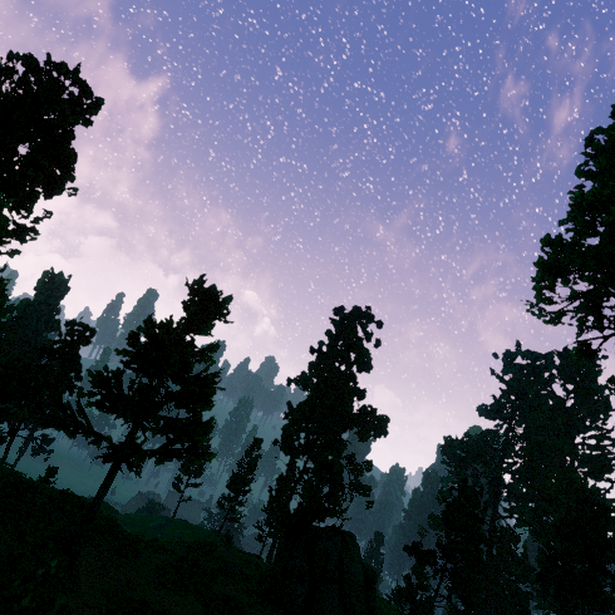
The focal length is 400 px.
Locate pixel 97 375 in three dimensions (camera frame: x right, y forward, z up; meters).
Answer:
(-7.38, 13.70, -2.40)

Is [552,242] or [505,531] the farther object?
[505,531]

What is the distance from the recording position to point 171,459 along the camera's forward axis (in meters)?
14.7

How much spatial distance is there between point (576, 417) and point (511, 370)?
12769 mm

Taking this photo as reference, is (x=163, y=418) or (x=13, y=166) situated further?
(x=13, y=166)

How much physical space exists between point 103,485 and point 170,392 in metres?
4.05

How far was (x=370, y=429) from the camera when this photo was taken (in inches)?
2285

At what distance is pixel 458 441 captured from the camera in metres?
70.5

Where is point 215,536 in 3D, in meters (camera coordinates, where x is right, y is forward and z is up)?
(-15.02, 64.21, -36.78)

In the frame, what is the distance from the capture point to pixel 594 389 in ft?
264

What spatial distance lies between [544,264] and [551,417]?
64.0m

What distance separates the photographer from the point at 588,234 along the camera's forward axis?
61.9ft

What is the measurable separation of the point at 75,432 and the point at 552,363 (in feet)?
282

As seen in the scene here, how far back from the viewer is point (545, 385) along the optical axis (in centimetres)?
8209

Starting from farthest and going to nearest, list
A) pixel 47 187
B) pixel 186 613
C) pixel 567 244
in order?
pixel 47 187 > pixel 567 244 > pixel 186 613

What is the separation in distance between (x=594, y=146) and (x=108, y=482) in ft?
93.8

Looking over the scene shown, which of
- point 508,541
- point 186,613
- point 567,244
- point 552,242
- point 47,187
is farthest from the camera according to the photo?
point 508,541

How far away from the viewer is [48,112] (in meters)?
25.7

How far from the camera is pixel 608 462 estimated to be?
7631 centimetres

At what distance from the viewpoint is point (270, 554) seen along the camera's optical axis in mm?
50821

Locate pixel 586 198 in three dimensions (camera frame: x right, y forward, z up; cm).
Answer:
(1192, 1782, 466)

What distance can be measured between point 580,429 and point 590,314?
6868cm

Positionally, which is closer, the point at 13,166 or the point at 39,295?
the point at 13,166
